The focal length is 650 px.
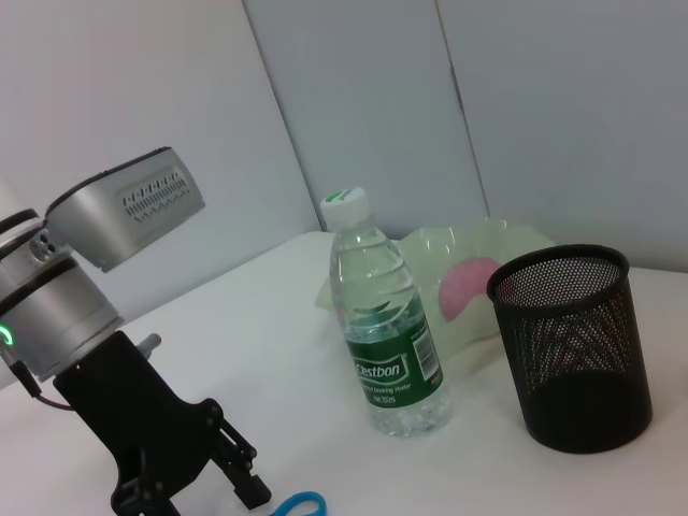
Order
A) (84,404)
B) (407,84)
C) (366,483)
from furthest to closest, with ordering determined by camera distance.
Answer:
(407,84) → (366,483) → (84,404)

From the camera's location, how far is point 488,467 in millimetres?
412

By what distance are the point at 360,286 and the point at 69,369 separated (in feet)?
0.597

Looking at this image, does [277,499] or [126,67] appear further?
[126,67]

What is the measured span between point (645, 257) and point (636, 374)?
0.230 meters

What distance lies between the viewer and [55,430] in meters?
0.656

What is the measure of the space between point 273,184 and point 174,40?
245 mm

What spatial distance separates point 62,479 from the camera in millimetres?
562

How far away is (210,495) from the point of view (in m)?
0.476

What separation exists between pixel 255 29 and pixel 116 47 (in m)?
0.199

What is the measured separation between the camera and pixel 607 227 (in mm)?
605

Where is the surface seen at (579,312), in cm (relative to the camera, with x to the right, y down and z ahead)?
(12.6, 2.9, 36.1)

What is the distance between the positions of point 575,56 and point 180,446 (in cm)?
43.5

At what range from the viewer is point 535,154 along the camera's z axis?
63.2cm

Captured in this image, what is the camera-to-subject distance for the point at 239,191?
0.973 metres

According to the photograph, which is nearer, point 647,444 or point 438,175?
point 647,444

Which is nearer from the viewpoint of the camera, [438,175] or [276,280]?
[438,175]

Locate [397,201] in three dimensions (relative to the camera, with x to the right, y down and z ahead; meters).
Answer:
(0.061, -0.076, 0.858)

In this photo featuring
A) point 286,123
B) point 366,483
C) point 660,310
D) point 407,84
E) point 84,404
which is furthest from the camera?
point 286,123

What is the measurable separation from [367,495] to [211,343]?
361mm

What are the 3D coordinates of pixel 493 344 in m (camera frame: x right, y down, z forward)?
(0.119, 0.071, 0.546)

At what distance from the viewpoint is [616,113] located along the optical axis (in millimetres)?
545

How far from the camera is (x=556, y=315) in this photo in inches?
14.28
